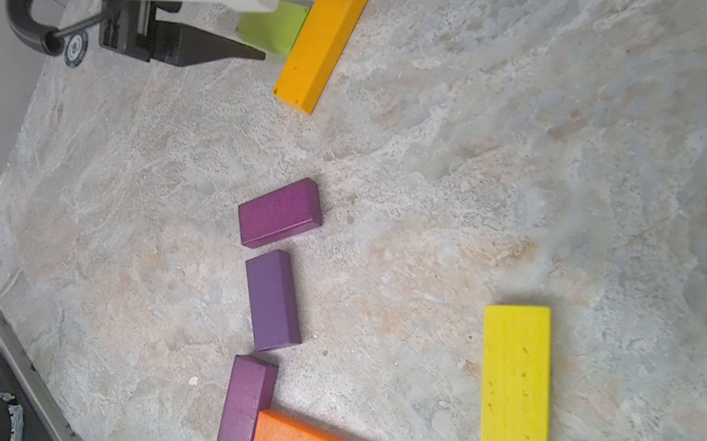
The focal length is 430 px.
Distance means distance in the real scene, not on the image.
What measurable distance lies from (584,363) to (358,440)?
0.129 m

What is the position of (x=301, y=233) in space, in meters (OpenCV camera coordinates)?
(-0.039, 0.010, 0.309)

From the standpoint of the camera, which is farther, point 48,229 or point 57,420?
point 48,229

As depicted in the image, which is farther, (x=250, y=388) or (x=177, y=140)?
(x=177, y=140)

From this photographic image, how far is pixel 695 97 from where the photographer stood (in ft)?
0.772

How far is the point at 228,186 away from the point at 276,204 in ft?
0.215

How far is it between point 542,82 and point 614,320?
12.3cm

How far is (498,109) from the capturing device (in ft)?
0.892

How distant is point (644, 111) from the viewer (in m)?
0.242

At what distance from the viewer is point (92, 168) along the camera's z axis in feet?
1.426

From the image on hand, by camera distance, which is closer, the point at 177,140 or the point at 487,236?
the point at 487,236

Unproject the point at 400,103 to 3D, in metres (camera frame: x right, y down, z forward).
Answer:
(0.027, -0.067, 0.299)

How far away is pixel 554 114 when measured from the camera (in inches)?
10.18

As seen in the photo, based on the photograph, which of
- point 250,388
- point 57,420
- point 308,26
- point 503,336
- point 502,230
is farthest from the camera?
point 57,420

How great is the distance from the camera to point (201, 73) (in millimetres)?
387

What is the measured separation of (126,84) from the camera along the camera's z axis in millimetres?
438

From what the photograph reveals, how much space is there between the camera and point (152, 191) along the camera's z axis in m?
0.387

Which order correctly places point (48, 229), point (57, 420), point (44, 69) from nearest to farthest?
point (57, 420) < point (48, 229) < point (44, 69)

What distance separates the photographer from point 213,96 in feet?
1.238

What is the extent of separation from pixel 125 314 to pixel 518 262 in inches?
12.80

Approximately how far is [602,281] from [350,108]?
181 mm

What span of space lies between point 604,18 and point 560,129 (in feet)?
0.181

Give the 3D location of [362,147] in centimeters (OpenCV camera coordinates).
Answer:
(0.3, -4.3, 30.4)
